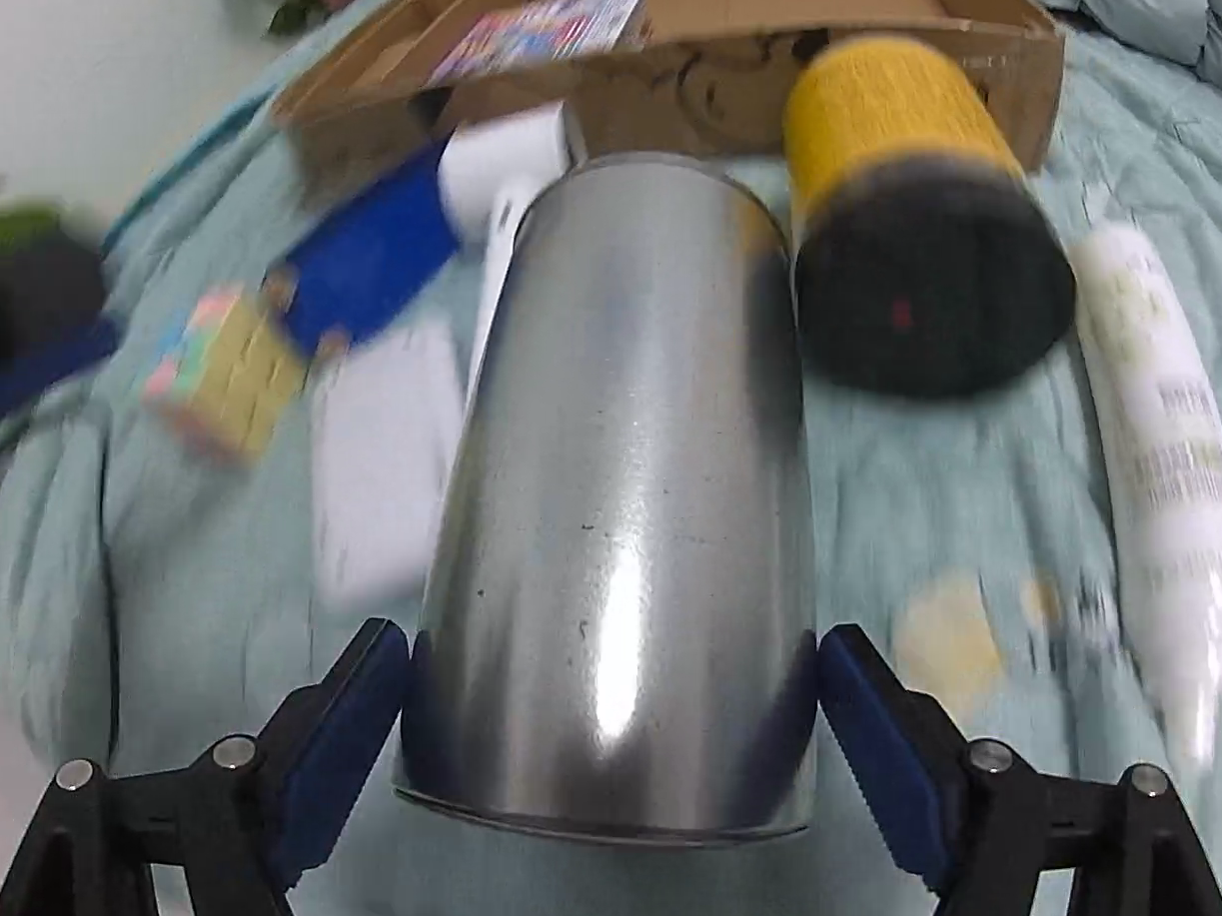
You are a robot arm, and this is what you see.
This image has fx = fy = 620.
What would you say the width of the metal can is in cm? Tell me briefly.
=> 7.0 cm
